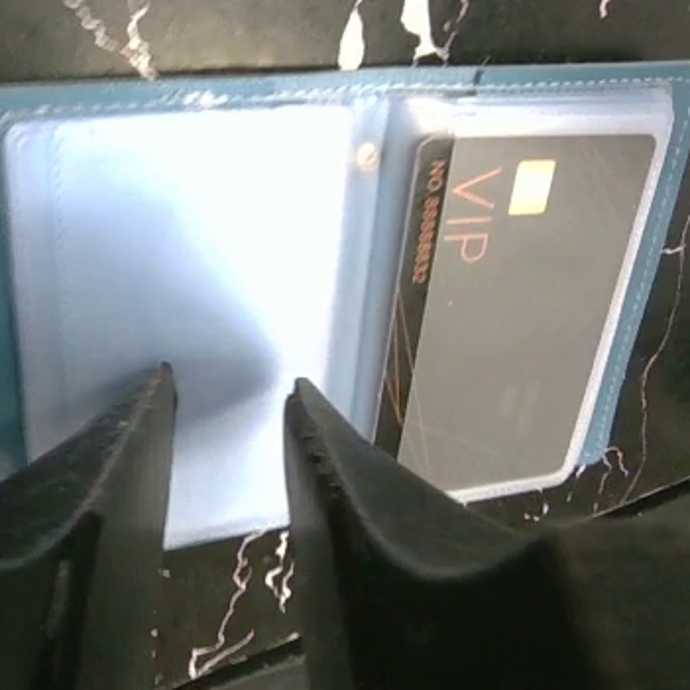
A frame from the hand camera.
If this photo were rotated a quarter turn clockwise, which part would the black VIP card located at (519,230) end up in, top or bottom?
bottom

In normalised coordinates running from -1 at the left edge to +1 at the right edge, is the card holder located at (236,230)'s horizontal coordinate negative or positive?
negative

